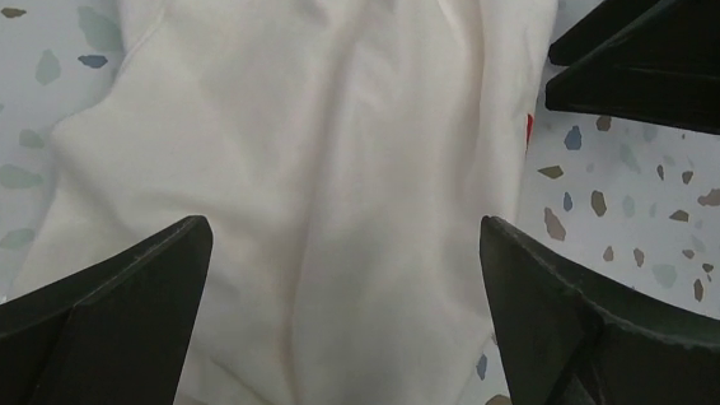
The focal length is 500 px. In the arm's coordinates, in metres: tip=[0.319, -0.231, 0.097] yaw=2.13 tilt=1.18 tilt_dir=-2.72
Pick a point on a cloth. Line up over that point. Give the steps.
Cloth: pixel (339, 19)
Spot straight below the gripper: (319, 239)
Offset right in the picture ~ 0.004 m
Offset up in the picture ~ 0.087 m
Picture right, in the arm's axes = (cos(yaw), sin(yaw)) = (cos(2.13), sin(2.13)) = (-0.531, 0.848)
Picture up, in the arm's axes = (-sin(yaw), cos(yaw)) = (-0.848, -0.531)
Move = offset right * picture right + offset up * picture up = 0.004 * (-0.531, 0.848) + 0.087 * (-0.848, -0.531) = (-0.076, -0.043) m
Goal = tip + move = (0.319, -0.231) + (-0.076, -0.043) = (0.243, -0.274) m
Length of the move = sqrt((-0.076)**2 + (-0.043)**2) = 0.087 m
Lined up already (within 0.02 m)? 0.087 >= 0.02, so no
